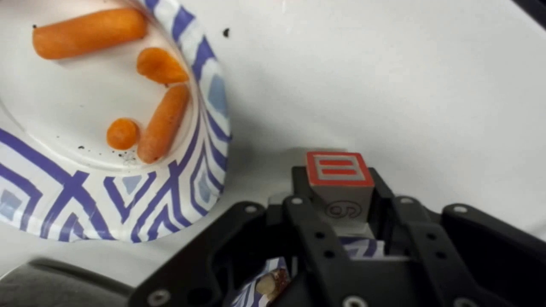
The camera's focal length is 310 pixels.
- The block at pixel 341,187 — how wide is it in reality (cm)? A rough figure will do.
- Approximately 3 cm.
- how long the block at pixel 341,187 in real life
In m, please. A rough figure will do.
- Approximately 0.04 m.
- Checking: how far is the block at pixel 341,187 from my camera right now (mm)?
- Approximately 139 mm.
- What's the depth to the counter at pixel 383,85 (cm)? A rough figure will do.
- Approximately 15 cm.
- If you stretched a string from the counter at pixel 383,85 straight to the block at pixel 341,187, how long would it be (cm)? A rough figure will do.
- Approximately 6 cm.
